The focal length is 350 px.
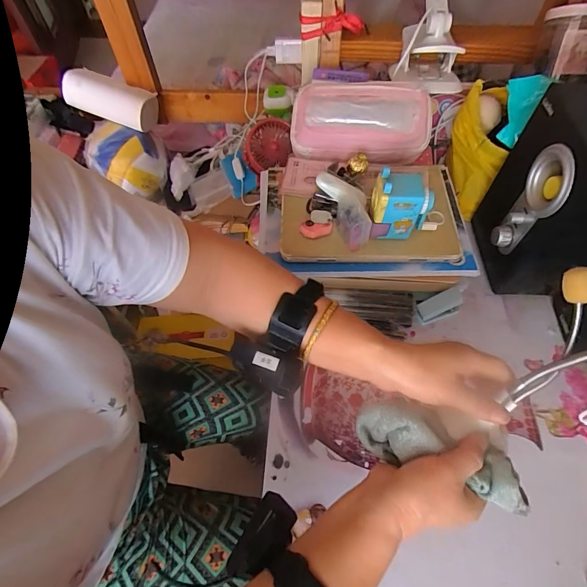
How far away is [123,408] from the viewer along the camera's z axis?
0.995 ft

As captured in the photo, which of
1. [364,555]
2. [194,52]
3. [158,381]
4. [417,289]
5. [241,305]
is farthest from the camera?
[194,52]

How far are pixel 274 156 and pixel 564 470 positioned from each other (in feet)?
1.939

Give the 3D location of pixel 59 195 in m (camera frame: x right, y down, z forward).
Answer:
(-0.152, -0.063, 0.229)

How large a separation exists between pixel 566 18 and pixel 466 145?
0.236m

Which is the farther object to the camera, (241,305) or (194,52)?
(194,52)

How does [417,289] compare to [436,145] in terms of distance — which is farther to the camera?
[436,145]

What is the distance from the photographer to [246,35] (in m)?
1.545

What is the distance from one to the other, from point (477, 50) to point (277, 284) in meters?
0.598

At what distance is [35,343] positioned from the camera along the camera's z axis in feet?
0.730

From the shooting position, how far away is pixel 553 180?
1.321ft

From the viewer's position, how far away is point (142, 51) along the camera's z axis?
2.637ft

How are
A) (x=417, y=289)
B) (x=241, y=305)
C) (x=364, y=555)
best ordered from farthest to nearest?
(x=417, y=289), (x=241, y=305), (x=364, y=555)

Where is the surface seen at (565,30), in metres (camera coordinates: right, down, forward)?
(0.427, -0.413, 0.554)

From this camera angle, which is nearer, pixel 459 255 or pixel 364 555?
pixel 364 555

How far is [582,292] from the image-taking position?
0.265m

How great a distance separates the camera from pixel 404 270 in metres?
0.472

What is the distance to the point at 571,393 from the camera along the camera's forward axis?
1.471 feet

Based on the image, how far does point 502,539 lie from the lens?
14.45 inches

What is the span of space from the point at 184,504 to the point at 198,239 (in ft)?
1.475

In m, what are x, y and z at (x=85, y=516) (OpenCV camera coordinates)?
(-0.157, 0.169, 0.267)

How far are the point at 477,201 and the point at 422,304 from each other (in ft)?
0.712

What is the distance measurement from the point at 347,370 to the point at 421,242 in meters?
0.238
